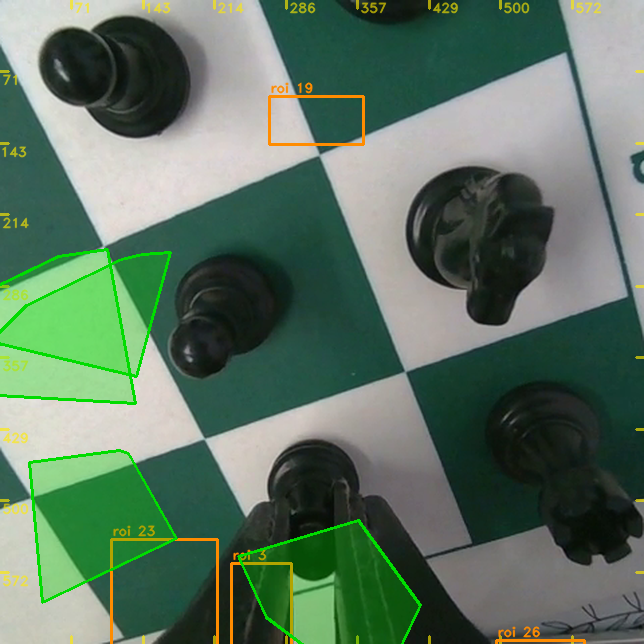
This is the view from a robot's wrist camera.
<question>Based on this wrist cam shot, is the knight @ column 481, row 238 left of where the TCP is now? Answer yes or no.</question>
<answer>no</answer>
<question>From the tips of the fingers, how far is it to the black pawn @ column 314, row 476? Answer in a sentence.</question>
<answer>The fingertips are 1 cm from the black pawn @ column 314, row 476.</answer>
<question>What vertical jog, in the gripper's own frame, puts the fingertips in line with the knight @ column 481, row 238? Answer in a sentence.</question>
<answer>Nudge it 5 cm up.</answer>
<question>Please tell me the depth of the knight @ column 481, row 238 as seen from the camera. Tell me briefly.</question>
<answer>About 6 cm from the camera.</answer>
